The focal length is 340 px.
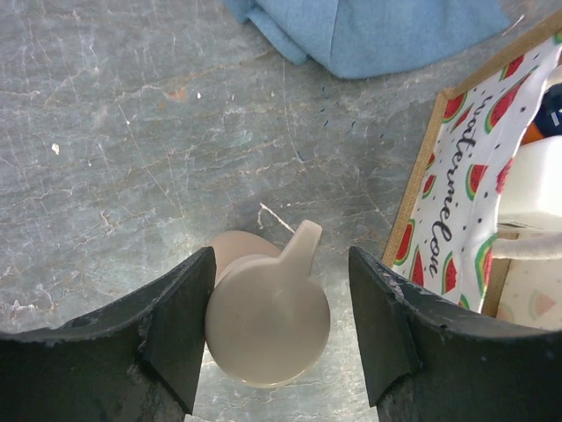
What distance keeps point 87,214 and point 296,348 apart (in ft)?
0.911

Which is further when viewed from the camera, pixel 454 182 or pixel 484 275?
pixel 454 182

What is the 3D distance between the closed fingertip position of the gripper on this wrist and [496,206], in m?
0.134

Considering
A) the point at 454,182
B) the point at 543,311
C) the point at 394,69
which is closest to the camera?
the point at 454,182

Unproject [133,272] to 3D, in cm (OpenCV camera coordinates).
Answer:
(-14.5, 5.9, 32.2)

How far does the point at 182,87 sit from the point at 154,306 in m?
0.296

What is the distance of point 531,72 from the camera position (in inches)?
8.63

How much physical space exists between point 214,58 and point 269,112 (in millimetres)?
76

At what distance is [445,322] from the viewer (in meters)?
0.072

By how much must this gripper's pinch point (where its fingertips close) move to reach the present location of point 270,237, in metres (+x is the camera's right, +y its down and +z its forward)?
(-0.014, 0.007, 0.185)

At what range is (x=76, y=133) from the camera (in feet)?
1.063

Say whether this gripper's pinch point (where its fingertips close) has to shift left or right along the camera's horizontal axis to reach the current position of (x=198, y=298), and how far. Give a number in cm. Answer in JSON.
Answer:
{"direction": "left", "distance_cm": 2.9}

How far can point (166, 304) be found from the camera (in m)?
0.089

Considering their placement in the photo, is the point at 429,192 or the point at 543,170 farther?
the point at 429,192

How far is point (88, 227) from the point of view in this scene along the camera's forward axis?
321 millimetres

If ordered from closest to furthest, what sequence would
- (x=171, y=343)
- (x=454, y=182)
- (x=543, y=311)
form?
(x=171, y=343) < (x=454, y=182) < (x=543, y=311)

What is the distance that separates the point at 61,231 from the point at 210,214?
5.46 inches

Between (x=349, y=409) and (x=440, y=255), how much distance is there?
18.9 cm

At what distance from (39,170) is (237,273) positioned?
294 mm

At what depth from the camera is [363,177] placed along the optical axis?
13.59 inches

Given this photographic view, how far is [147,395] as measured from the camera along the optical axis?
3.02 inches

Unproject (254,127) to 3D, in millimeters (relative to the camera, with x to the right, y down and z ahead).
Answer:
(-32, -81, 338)

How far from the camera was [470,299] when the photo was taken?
0.202 m

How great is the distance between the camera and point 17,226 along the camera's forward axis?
0.315 m

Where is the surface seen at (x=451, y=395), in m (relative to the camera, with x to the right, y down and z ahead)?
(0.030, 0.034, 0.062)

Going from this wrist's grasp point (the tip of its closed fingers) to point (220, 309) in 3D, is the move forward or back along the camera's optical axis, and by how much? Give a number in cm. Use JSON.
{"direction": "back", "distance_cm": 2.6}
